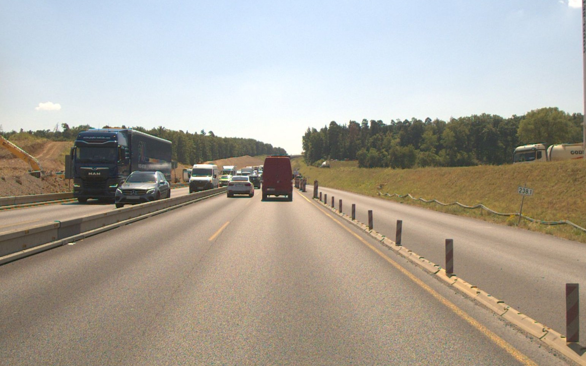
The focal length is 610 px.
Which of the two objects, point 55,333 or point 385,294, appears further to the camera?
point 385,294

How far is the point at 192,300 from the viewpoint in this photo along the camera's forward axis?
24.8ft

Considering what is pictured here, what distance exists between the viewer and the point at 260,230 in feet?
56.9

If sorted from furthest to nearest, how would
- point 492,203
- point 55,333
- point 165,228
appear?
point 492,203
point 165,228
point 55,333

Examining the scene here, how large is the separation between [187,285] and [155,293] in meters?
0.73

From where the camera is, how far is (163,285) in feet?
27.8

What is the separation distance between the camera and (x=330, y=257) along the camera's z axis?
11580mm

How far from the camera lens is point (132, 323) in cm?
640

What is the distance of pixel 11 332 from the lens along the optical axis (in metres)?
5.98

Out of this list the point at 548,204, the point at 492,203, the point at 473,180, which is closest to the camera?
the point at 548,204

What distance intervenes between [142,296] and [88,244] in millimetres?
6164

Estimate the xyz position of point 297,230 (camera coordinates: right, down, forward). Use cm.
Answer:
(14, 127, 1719)

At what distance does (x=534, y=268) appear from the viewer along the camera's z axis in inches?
418

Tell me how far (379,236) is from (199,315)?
30.7 feet

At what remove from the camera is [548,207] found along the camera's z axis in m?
26.0

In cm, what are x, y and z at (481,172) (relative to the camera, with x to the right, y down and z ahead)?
(1260, -70, 4107)

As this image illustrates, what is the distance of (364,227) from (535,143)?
159ft

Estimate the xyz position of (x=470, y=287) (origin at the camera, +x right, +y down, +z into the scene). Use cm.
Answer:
(241, 136, 837)

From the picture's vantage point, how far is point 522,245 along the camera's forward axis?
1421 centimetres

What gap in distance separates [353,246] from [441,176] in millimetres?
38367

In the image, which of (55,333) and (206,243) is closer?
(55,333)

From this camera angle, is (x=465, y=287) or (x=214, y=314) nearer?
(x=214, y=314)

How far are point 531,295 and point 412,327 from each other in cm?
269
